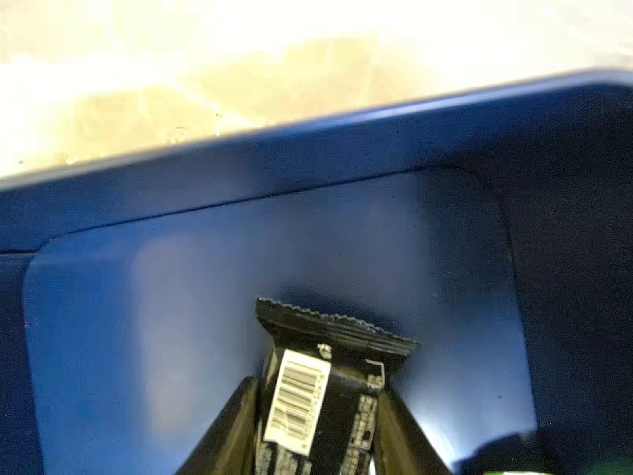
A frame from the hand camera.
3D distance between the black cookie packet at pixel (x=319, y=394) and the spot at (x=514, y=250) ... 3.2 inches.
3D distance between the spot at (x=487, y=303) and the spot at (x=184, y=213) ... 4.5 inches.
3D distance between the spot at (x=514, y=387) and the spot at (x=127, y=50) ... 7.4 inches.
